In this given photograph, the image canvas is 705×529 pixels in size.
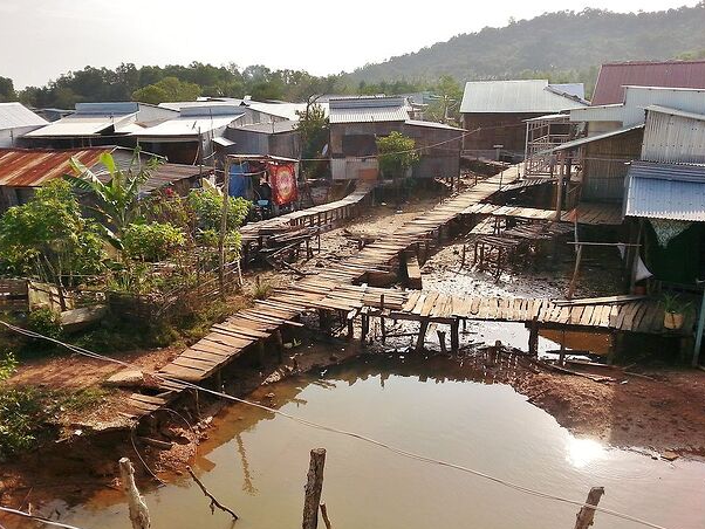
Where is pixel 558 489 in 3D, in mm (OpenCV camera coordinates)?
(3431, 3765, 9628)

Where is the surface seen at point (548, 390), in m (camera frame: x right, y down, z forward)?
(4.16, 2.67, 12.22)

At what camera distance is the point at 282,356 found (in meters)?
13.6

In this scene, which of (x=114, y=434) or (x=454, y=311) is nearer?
(x=114, y=434)

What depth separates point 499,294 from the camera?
17037 mm

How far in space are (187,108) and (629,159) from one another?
2277cm

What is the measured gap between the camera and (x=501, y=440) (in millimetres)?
11008

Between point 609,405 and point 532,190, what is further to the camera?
point 532,190

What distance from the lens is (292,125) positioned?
110 ft

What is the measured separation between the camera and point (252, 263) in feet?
62.5

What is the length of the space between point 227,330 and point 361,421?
3648 millimetres

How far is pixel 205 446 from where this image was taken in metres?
10.8

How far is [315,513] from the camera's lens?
256 inches

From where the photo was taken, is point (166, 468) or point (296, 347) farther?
point (296, 347)

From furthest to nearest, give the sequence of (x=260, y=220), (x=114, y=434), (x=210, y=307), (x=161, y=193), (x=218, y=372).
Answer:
1. (x=260, y=220)
2. (x=161, y=193)
3. (x=210, y=307)
4. (x=218, y=372)
5. (x=114, y=434)

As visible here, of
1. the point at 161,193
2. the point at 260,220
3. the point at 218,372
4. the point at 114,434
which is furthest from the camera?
the point at 260,220

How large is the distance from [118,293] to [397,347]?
6.77m

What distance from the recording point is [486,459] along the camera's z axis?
10540 millimetres

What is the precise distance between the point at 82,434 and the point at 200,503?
7.71 feet

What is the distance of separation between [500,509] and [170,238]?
9.01 m

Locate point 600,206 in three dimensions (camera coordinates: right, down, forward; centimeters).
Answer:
(852, -200, 1986)

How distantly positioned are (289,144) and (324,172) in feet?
8.04

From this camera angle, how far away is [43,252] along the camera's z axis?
13151mm
